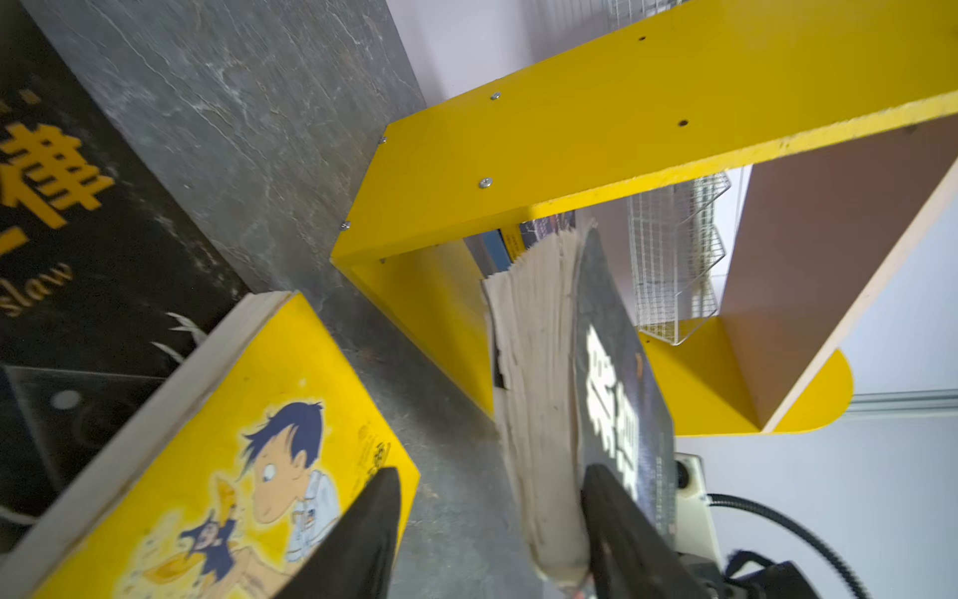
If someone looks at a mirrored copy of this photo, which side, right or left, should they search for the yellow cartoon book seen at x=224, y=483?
right
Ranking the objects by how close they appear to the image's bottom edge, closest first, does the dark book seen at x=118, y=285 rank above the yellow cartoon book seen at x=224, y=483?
no
